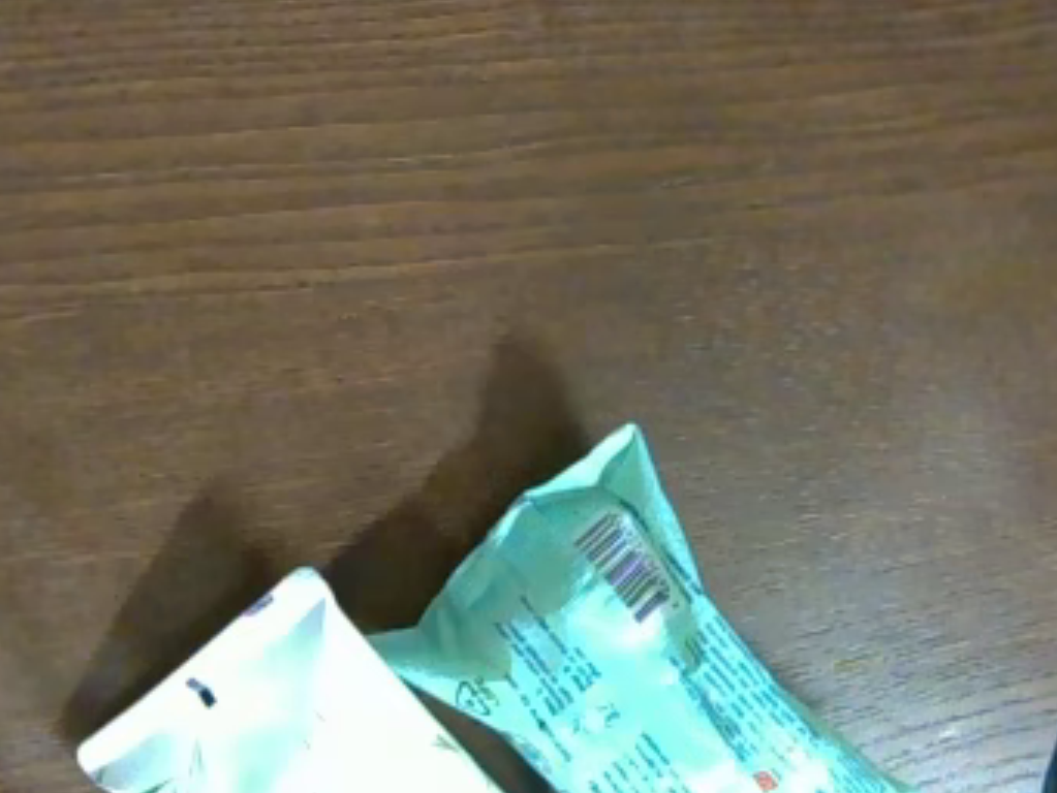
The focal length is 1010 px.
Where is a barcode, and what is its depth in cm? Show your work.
Pixel: (615, 549)
Edge pixels: (596, 524), (662, 607)
Apparent size = sqrt((662 - 596)^2 + (607 - 524)^2) = 106 px
Physical size ≈ 2.3 cm
Depth = focal length * physical size / apparent size = 1010 * 2.3 / 106 = 21.9 cm
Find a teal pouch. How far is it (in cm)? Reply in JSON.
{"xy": [571, 642], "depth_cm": 21.5}
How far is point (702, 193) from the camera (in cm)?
23.9
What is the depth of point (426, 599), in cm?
24.3
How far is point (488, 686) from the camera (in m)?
0.21
